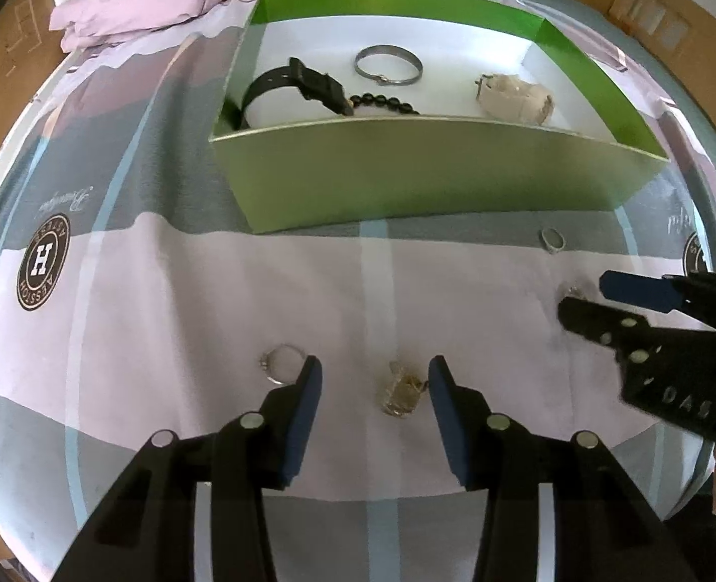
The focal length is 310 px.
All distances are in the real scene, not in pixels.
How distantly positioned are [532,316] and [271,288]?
0.456 ft

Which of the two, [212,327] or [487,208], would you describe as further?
[487,208]

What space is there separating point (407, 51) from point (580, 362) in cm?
28.0

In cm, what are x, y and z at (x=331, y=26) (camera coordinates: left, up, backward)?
(2.7, 23.1, -19.6)

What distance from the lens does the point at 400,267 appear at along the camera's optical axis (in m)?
0.156

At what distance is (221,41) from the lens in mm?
229

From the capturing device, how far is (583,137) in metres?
0.104

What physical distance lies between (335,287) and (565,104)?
273 millimetres

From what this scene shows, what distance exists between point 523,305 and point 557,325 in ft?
0.086

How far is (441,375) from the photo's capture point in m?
0.103

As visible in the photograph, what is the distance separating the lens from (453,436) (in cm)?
8.0

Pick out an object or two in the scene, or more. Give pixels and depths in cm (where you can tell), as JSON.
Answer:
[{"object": "black bead bracelet", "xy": [384, 102]}, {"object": "black watch", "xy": [299, 83], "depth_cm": 10.6}, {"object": "lilac quilt", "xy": [148, 1]}, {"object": "silver bangle", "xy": [388, 64]}, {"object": "white watch", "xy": [516, 99], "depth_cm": 16.8}, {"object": "green box", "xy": [424, 166], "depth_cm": 12.4}]

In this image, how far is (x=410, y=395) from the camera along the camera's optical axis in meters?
0.136

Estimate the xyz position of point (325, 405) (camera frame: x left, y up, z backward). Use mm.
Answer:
(15, -52, -133)

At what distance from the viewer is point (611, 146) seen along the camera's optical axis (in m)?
0.108

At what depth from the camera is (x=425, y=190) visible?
0.143 metres

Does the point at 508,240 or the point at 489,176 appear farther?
the point at 508,240
